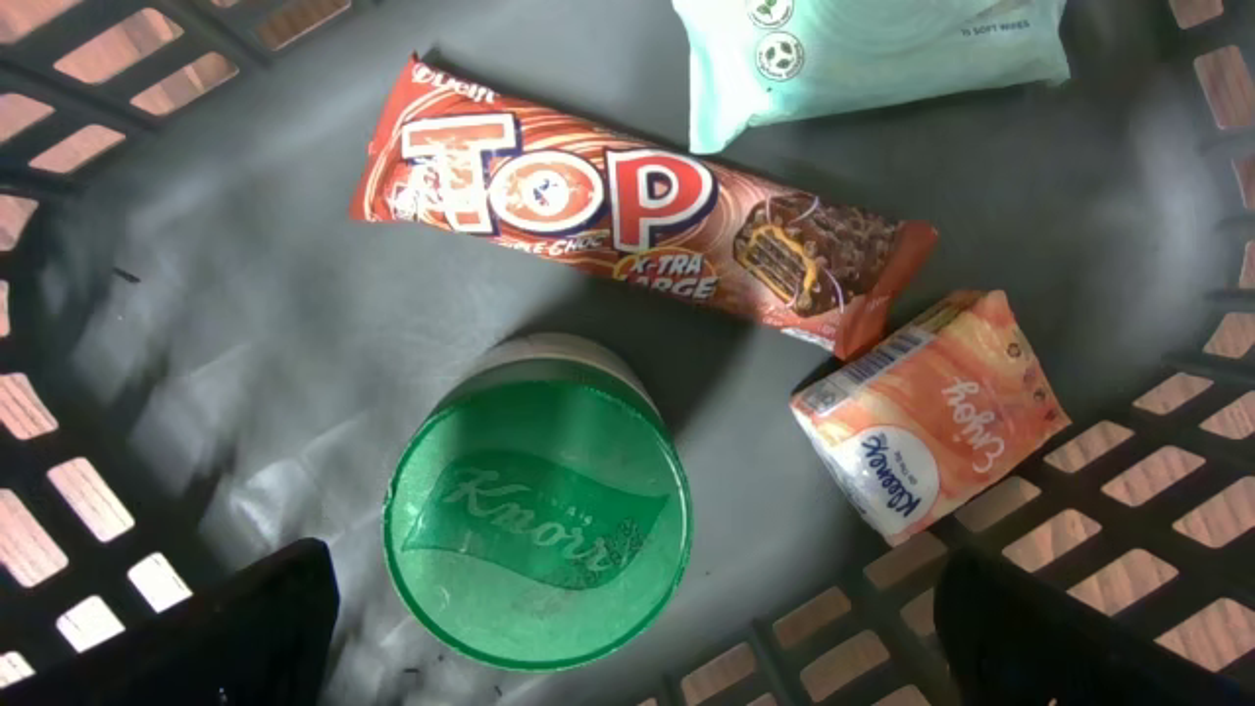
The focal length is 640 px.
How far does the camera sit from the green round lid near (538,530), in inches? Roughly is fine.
5 in
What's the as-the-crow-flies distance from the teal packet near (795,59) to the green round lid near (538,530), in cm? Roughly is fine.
15 cm
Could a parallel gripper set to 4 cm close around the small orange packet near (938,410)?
no
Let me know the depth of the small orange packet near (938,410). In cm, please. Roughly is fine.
20 cm
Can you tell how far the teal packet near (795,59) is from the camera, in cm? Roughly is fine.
19 cm
